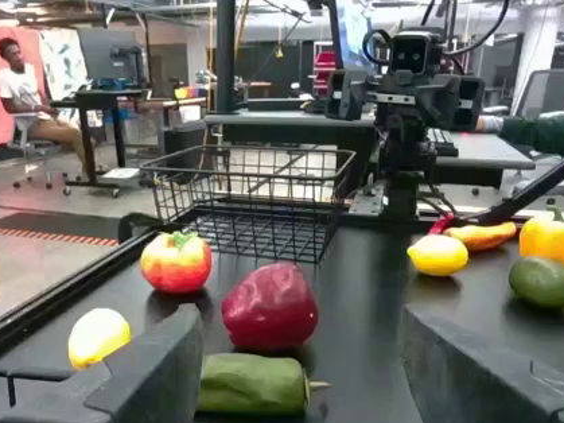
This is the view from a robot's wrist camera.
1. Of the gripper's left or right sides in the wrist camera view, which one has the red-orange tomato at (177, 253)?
left
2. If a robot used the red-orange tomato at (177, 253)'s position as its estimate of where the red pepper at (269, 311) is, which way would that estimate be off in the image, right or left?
left
